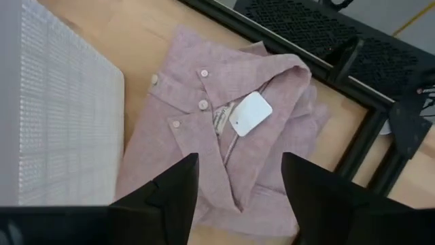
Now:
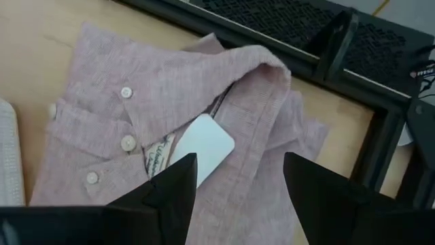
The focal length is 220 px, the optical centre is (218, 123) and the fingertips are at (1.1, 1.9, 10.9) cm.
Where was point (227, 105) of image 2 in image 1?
[270, 87]
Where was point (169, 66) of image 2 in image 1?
[234, 60]
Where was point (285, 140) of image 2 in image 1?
[302, 113]
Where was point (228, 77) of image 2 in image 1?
[273, 71]
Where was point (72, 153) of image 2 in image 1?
[165, 107]
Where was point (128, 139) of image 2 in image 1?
[203, 102]
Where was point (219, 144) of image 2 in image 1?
[262, 110]
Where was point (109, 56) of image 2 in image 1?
[193, 49]
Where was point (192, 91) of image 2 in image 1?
[249, 77]
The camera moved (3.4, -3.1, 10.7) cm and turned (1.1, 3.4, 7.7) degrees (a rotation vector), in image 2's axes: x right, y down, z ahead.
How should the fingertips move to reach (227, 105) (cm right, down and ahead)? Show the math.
Same point in image 1: (270, 87)
Lens distortion: small, but the parallax is too slight for a reliable depth
Estimated depth ≈ 15.2 cm
Right of the camera = (x - centre x) · depth / focal length = (227 - 218) · 15.2 / 220 = 0.6 cm
Down from the camera = (y - centre y) · depth / focal length = (105 - 123) · 15.2 / 220 = -1.2 cm
From the fingertips = (right, down, depth) - fingertips = (0.6, -1.2, 15.2) - (1.1, 1.9, 10.9) = (-0.5, -3.1, 4.3) cm
Between the fingers? no
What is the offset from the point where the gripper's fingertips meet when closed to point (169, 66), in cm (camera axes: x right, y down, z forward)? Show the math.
Same point in image 1: (234, 60)
Lens distortion: small
Corrected for the turn = (234, 60) rotated by (-1.1, -3.4, -7.7) degrees = (213, 64)
Parallax in x = 213 - 169 = 44 px
Pixels from centre = 213 - 218 = -5 px
Depth = (focal length · move right - pixels from centre · move ahead) / parallax = (220 · 3.4 - (-5) · 10.7) / 44 = (748 - (-53.5)) / 44 = 801.5 / 44 = 18.2 cm
Right of the camera = (x - centre x) · depth / focal length = (169 - 218) · 18.2 / 220 = -4.1 cm
Down from the camera = (y - centre y) · depth / focal length = (66 - 123) · 18.2 / 220 = -4.7 cm
From the fingertips = (right, down, depth) - fingertips = (-4.1, -4.7, 18.2) - (1.1, 1.9, 10.9) = (-5.2, -6.6, 7.3) cm
Between the fingers? no
